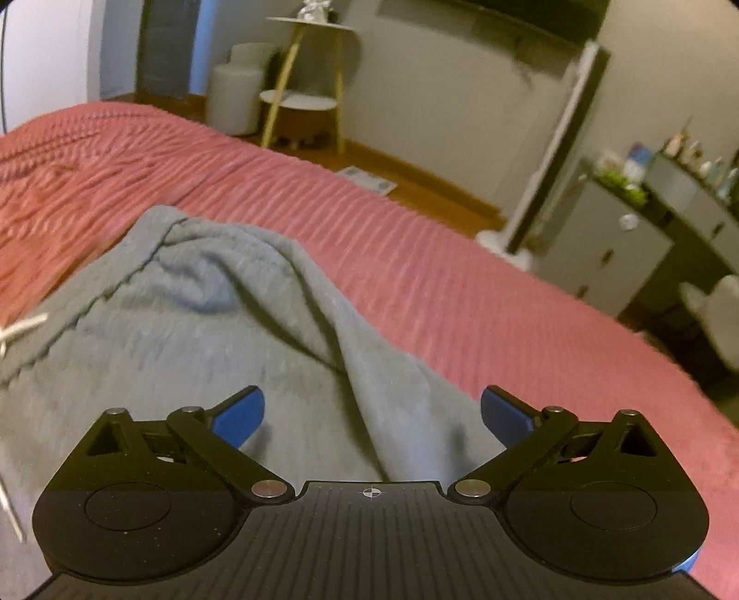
In this picture, how far from the camera is the surface at (169, 262)? Answer in cm. Leave out the unit.

21.9

I'd like to know which is nearer the camera: the surface at (632, 125) or the surface at (344, 77).

surface at (632, 125)

the camera and the surface at (398, 17) less than 60 cm apart? Return a boolean.

false

Do you think the surface at (154, 519) or the surface at (423, 286) is closer to the camera?

surface at (154, 519)

How far does the surface at (373, 490) lie from the point of view of this shot? Answer in cm. Leave out the unit.

6.2

How far is the surface at (632, 125) located from the surface at (344, 77)? Answer in cm. Leave out the unit.

144.9

How far is it from the surface at (423, 286) over to the surface at (169, 262)? Answer in cm. Leave out the unit.

20.6

